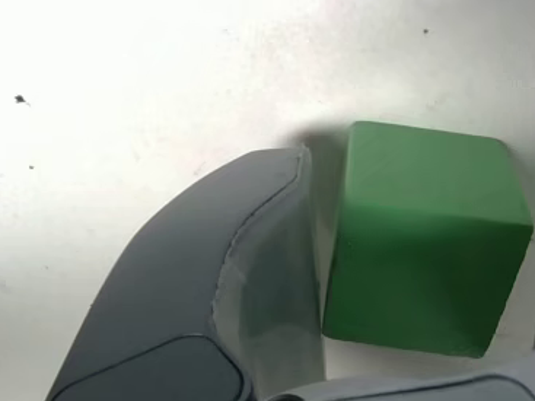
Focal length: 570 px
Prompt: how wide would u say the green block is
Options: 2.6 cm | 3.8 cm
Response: 3.8 cm

